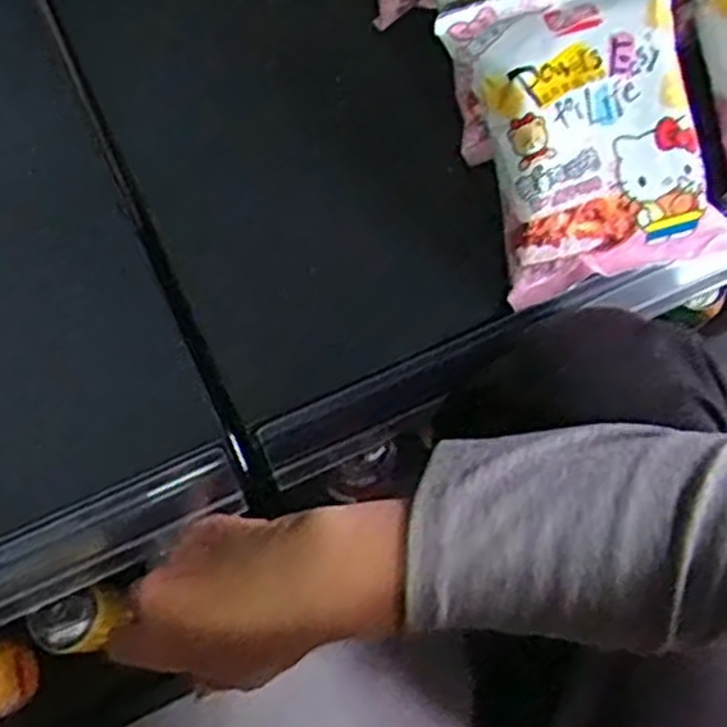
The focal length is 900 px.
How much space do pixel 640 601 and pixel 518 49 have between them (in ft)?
0.95

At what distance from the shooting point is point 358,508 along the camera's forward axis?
409mm

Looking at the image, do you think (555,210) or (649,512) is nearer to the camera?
(649,512)

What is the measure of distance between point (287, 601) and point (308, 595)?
0.034ft

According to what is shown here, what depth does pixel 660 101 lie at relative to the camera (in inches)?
19.45

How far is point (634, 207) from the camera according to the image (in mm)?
504

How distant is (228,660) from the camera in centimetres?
42.2

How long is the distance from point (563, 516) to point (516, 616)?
0.05m

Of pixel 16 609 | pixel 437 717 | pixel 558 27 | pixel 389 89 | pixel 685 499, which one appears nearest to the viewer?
pixel 685 499

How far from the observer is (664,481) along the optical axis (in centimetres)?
38.3

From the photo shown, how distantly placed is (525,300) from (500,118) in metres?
0.10

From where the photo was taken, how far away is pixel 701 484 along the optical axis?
0.38 meters

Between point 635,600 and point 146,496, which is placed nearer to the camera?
point 635,600

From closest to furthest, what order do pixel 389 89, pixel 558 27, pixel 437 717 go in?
pixel 558 27 → pixel 389 89 → pixel 437 717

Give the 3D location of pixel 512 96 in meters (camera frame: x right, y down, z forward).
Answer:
(0.080, -0.144, 0.484)

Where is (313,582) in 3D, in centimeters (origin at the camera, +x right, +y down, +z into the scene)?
(-2.2, 9.5, 39.2)

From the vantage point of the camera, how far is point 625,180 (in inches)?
19.86

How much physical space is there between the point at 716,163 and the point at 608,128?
0.264 feet

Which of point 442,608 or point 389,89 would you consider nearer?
point 442,608

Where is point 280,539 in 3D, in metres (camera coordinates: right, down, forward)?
(-0.037, 0.079, 0.405)

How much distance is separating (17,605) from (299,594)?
9.60 inches

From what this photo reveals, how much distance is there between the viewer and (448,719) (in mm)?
816

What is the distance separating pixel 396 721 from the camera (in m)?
0.82
